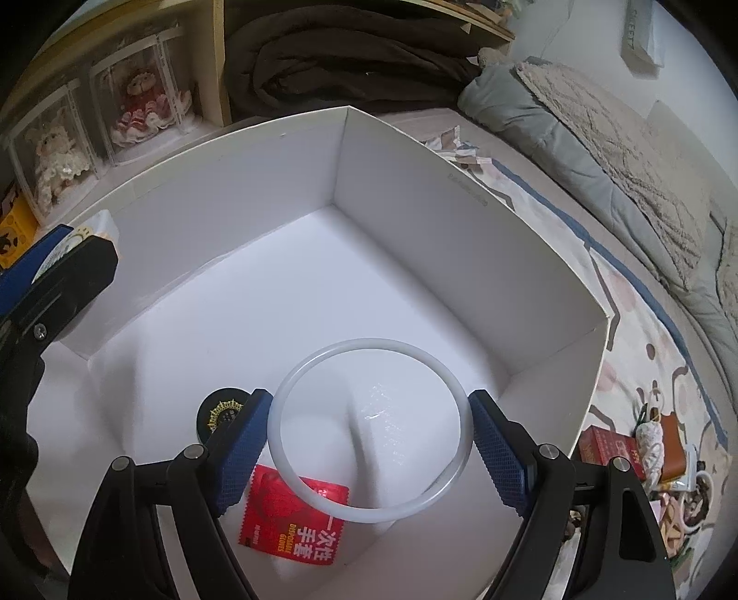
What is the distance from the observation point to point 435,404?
212mm

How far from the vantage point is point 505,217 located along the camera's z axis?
6.51 inches

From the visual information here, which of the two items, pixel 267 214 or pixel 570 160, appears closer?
pixel 267 214

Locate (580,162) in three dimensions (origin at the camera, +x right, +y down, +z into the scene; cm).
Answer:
(46.9, -35.0, 43.9)

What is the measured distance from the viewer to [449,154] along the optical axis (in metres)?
0.359

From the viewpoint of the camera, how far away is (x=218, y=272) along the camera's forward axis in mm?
226

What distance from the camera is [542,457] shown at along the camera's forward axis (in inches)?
2.59

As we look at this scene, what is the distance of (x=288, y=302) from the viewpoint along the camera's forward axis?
0.228 m

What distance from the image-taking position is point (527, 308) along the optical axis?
189 millimetres

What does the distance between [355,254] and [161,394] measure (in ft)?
0.686

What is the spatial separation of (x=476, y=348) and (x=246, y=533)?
23.6 centimetres

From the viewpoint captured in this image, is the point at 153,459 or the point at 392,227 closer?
the point at 153,459

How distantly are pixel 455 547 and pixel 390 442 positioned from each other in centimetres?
9.9

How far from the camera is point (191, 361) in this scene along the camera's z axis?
187mm

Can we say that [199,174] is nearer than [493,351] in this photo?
Yes

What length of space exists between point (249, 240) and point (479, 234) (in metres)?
0.198

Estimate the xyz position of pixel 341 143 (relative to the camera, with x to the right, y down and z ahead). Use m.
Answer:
(-0.026, -0.160, 0.225)

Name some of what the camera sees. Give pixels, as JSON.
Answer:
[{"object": "translucent white ring", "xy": [295, 479]}]
